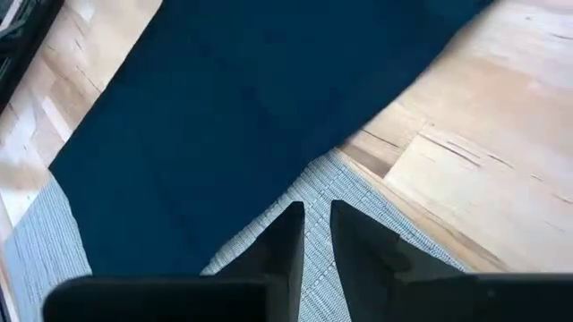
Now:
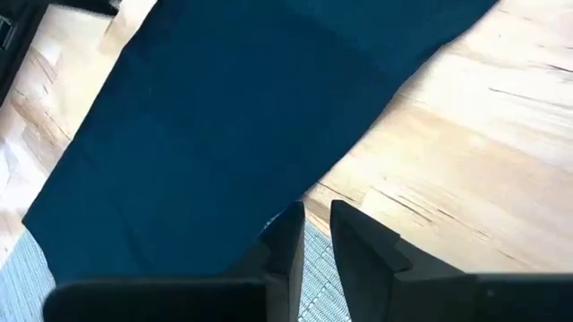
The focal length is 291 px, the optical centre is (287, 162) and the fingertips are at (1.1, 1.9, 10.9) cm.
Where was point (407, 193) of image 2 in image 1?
[456, 139]
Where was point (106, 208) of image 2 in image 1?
[136, 155]
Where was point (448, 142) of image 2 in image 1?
[505, 89]
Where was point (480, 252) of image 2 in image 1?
[533, 197]
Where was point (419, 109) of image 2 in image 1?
[475, 57]
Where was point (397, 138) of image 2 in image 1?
[448, 85]
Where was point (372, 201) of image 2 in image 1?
[418, 147]
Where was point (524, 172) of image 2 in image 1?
out of view
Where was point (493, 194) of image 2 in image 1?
[553, 140]
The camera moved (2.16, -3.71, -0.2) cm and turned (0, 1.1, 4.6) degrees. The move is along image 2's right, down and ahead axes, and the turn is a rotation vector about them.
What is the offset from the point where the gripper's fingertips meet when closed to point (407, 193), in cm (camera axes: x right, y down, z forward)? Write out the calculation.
In image 1: (456, 139)
Lens distortion: small
Without the rotation = (456, 139) rotated by (0, -1.1, -4.6) degrees = (446, 126)
Shift in y = 126 − 193 = -67 px
Pixels from centre = 126 − 162 = -36 px
Depth = (focal length × move down − pixels from centre × move ahead) ÷ shift = (291 × (-3.71) − (-36) × (-0.2)) ÷ (-67) = (-1079.61 − 7.2) ÷ (-67) = -1086.81 ÷ (-67) = 16.2 cm
Right of the camera = (x − centre x) × depth ÷ focal length = (407 − 287) × 16.2 ÷ 291 = 6.7 cm
Down from the camera = (y − centre y) × depth ÷ focal length = (193 − 162) × 16.2 ÷ 291 = 1.7 cm
From the fingertips = (right, down, depth) − fingertips = (6.7, 1.7, 16.2) − (1.1, 1.9, 10.9) = (5.6, -0.2, 5.3) cm
Between the fingers? no
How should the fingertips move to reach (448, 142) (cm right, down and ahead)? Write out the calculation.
In image 1: (505, 89)
Lens distortion: small
Without the rotation = (505, 89) rotated by (0, -1.1, -4.6) degrees = (490, 73)
Shift in y = 73 − 142 = -69 px
Pixels from centre = 73 − 162 = -89 px
Depth = (focal length × move down − pixels from centre × move ahead) ÷ shift = (291 × (-3.71) − (-89) × (-0.2)) ÷ (-69) = (-1079.61 − 17.8) ÷ (-69) = -1097.41 ÷ (-69) = 15.9 cm
Right of the camera = (x − centre x) × depth ÷ focal length = (448 − 287) × 15.9 ÷ 291 = 8.8 cm
Down from the camera = (y − centre y) × depth ÷ focal length = (142 − 162) × 15.9 ÷ 291 = -1.1 cm
From the fingertips = (right, down, depth) − fingertips = (8.8, -1.1, 15.9) − (1.1, 1.9, 10.9) = (7.7, -3.0, 5.0) cm
Between the fingers? no
